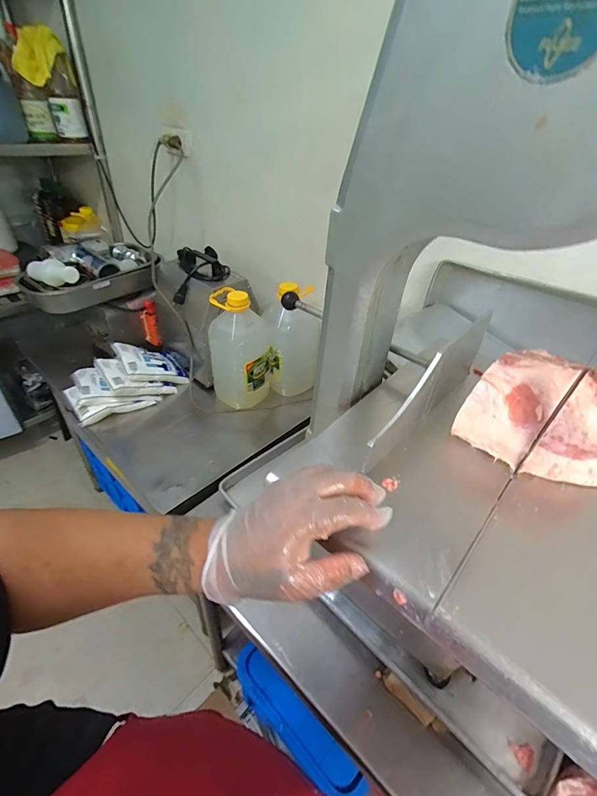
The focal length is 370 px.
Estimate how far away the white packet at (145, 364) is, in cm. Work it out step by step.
Edges: (116, 358), (187, 377)
True size: about 21.1 cm
Apparent size = sqrt((187 - 116)^2 + (377 - 358)^2) = 73 px
Distance = focal length * true size / apparent size = 370 * 21.1 / 73 = 106.9 cm
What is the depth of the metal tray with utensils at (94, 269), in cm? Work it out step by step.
Edges: (18, 285), (151, 264)
True size: about 37.3 cm
Apparent size = sqrt((151 - 18)^2 + (285 - 264)^2) = 135 px
Distance = focal length * true size / apparent size = 370 * 37.3 / 135 = 102.2 cm
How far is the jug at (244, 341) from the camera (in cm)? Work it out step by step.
Edges: (228, 286), (243, 410)
True size: about 33.4 cm
Apparent size = sqrt((243 - 228)^2 + (410 - 286)^2) = 125 px
Distance = focal length * true size / apparent size = 370 * 33.4 / 125 = 98.9 cm
